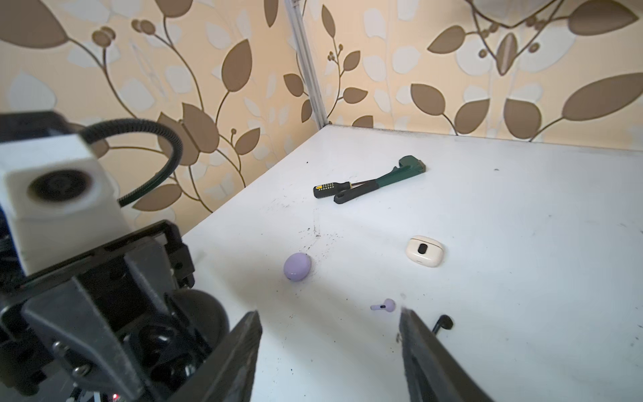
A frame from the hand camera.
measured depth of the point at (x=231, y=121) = 0.690 m
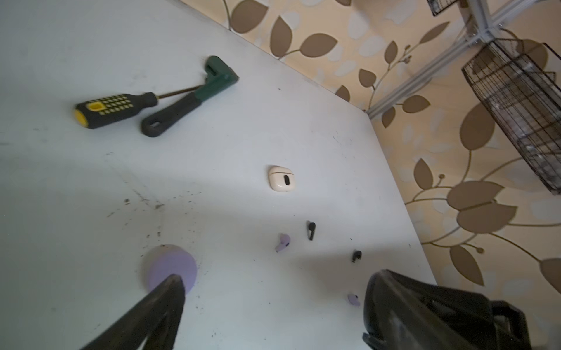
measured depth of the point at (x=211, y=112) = 0.354 m
